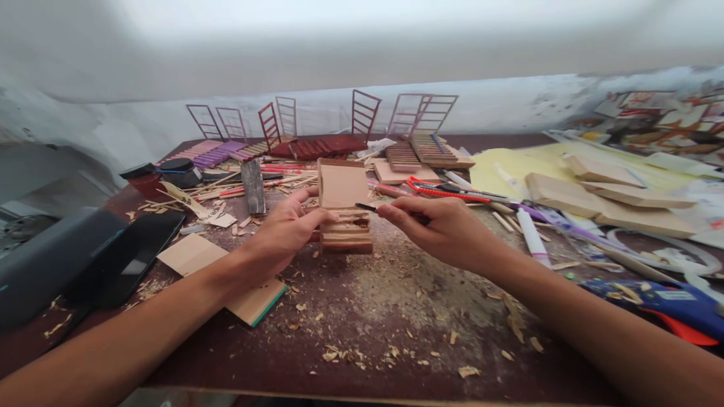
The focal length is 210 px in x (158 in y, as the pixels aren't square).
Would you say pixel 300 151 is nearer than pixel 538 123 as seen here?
Yes

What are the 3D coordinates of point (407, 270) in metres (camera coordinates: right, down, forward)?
(0.051, 0.107, 0.280)

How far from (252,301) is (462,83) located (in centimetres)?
69.9

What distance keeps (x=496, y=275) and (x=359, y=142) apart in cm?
36.6

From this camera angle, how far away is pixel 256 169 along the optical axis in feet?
1.165

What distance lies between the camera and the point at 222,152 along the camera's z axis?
42.9 centimetres

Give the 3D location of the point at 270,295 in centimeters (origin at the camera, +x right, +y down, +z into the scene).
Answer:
(-9.5, 12.8, 21.0)

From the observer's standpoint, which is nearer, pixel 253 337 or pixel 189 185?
pixel 253 337

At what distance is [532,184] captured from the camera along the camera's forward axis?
42.1 cm

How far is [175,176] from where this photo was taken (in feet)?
1.055

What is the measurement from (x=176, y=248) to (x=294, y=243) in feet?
0.605

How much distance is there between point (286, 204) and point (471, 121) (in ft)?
2.099

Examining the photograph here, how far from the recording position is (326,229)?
0.242 m

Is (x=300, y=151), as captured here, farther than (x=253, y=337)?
Yes

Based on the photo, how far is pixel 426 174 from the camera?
438mm

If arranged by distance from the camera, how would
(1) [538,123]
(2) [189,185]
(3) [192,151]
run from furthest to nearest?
1. (1) [538,123]
2. (3) [192,151]
3. (2) [189,185]

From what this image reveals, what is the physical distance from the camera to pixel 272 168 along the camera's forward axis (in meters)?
0.397

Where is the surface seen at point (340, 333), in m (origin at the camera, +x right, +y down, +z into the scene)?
(-0.022, 0.167, 0.212)

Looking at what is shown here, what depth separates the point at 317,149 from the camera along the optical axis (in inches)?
16.83

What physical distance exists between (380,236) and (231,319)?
0.220 meters

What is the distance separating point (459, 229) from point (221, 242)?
287 millimetres

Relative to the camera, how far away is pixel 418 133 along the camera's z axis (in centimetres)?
55.7

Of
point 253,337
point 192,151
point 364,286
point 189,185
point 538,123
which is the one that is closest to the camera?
point 253,337
